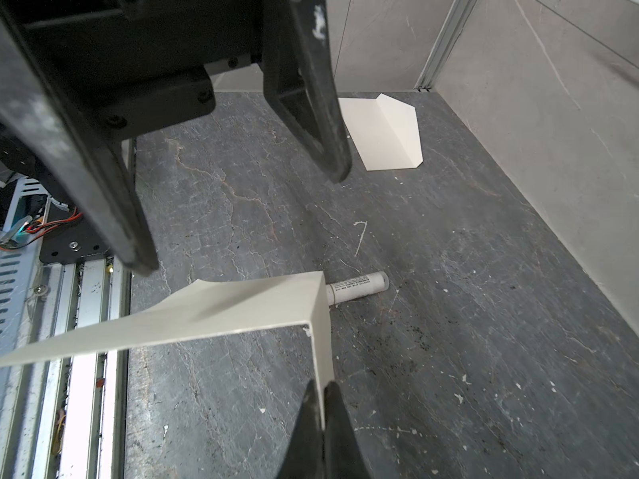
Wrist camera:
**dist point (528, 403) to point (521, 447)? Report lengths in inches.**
2.0 inches.

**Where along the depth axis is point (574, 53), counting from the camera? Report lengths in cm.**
46.7 centimetres.

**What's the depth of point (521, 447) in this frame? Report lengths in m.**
0.307 metres.

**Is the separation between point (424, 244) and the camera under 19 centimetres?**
No.

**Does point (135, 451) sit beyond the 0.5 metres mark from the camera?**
No.

